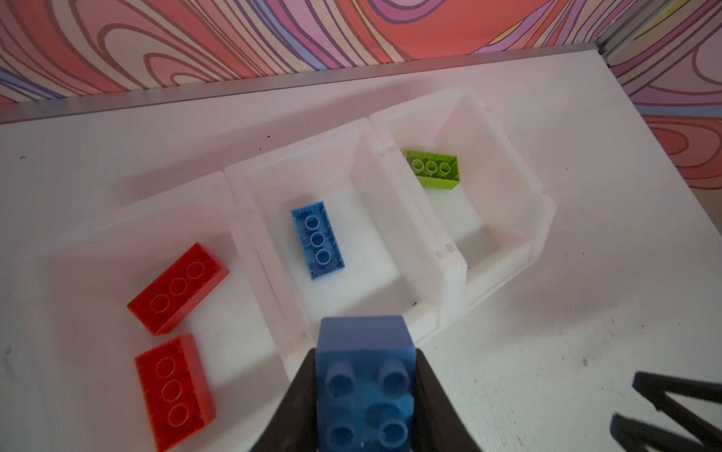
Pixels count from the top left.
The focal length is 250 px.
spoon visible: No.
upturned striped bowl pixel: Not found.
